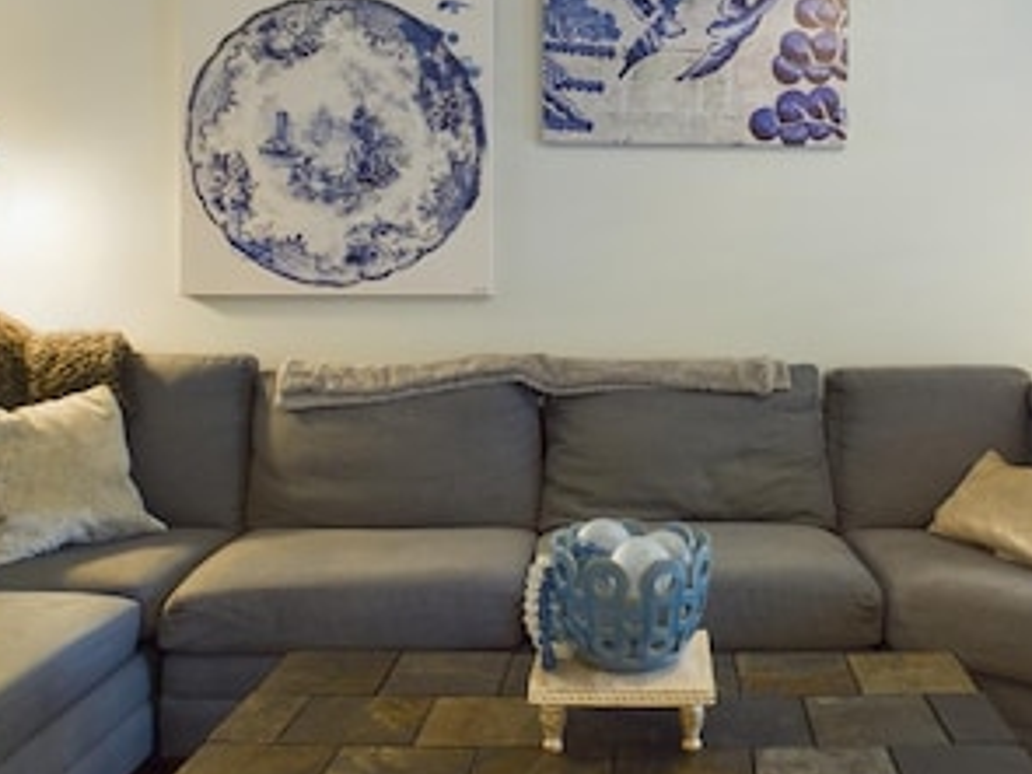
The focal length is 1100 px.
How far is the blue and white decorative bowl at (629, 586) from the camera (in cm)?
163.6
